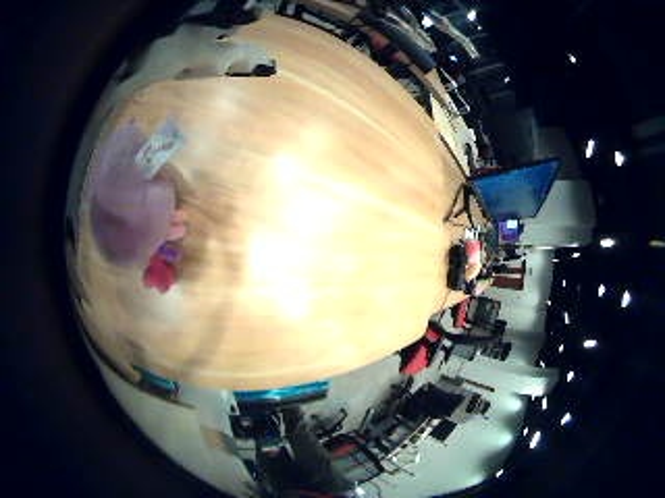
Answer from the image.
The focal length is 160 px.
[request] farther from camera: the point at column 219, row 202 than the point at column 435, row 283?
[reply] No
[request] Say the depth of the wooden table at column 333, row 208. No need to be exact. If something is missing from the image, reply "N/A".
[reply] 0.22 metres or so.
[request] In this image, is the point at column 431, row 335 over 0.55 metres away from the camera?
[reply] Yes
